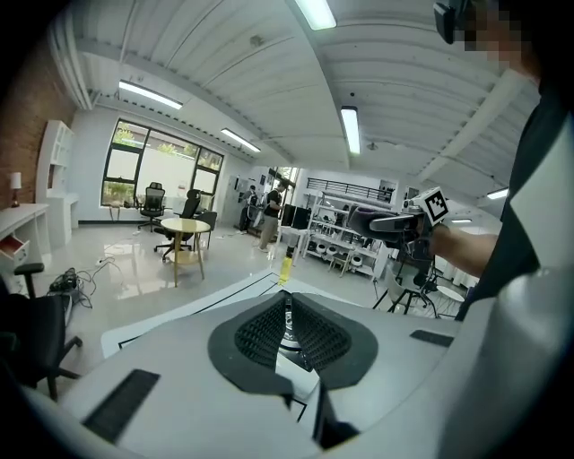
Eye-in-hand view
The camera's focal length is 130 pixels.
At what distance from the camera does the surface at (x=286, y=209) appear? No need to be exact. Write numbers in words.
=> ten feet
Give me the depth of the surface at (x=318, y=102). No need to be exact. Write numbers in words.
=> six feet
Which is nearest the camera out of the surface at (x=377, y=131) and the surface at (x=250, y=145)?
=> the surface at (x=377, y=131)
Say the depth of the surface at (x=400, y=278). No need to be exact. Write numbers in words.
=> six feet
